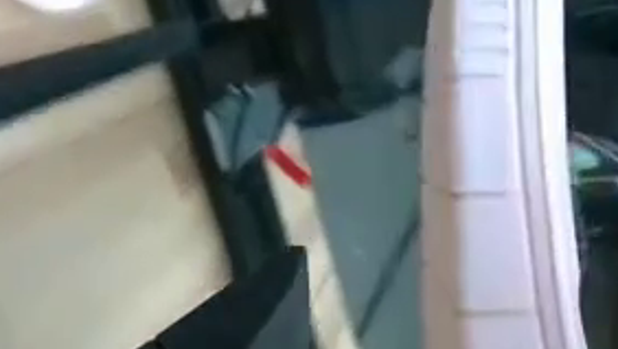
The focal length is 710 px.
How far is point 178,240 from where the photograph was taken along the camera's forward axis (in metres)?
0.53

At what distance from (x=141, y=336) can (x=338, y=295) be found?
319 mm

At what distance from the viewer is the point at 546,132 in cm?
15.4

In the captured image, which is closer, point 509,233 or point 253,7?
point 509,233

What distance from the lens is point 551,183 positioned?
0.15m

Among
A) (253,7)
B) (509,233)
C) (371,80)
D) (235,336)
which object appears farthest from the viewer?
(253,7)

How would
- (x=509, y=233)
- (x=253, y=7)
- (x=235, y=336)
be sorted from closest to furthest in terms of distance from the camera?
(x=235, y=336) < (x=509, y=233) < (x=253, y=7)

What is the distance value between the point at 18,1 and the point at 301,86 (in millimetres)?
188

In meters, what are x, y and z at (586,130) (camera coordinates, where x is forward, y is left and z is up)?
(0.155, -0.063, 0.010)

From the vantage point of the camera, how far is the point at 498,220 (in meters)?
0.15

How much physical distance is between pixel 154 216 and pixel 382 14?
21.0 centimetres

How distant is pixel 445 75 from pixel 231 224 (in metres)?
0.43

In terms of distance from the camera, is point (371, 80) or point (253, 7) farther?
point (253, 7)

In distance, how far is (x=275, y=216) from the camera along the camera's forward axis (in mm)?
623

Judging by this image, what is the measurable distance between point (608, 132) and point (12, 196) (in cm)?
33.8

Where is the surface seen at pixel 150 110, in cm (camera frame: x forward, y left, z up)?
(52.1, 11.1, 4.5)

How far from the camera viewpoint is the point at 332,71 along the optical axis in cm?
48.9

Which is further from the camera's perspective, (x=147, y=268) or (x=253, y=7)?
(x=253, y=7)

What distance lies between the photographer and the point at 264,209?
0.61 meters

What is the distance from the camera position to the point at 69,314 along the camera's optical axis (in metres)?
0.43

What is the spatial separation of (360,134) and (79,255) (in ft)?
9.53

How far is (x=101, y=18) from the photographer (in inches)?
19.20

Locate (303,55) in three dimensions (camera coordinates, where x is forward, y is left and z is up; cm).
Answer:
(49.9, 0.2, 8.2)
